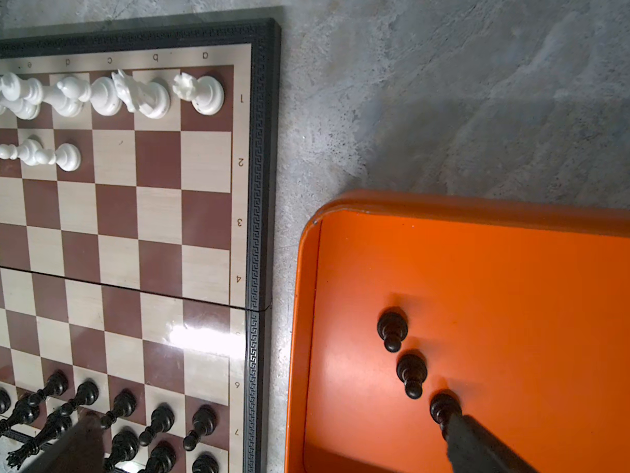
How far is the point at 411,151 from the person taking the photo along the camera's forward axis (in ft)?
0.606

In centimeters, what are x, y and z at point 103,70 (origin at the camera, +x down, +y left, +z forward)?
(-9.2, 12.5, 19.3)

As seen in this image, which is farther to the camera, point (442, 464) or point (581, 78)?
point (442, 464)

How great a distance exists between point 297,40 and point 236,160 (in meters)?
0.067

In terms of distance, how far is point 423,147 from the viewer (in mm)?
183

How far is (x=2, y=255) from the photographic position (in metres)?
0.232

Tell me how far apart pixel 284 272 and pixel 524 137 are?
0.134 meters

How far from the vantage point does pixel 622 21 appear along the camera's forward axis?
161 millimetres

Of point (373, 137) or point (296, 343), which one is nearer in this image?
point (296, 343)

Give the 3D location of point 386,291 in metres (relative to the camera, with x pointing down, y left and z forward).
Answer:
(0.028, -0.037, 0.196)

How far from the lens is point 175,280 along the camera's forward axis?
0.678 ft

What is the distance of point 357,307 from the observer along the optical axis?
0.657 feet

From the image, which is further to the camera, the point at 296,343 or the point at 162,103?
the point at 162,103

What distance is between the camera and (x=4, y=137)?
21.4cm

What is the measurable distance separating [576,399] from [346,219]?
0.452 ft

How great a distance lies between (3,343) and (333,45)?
0.313m

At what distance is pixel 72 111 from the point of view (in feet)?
0.641
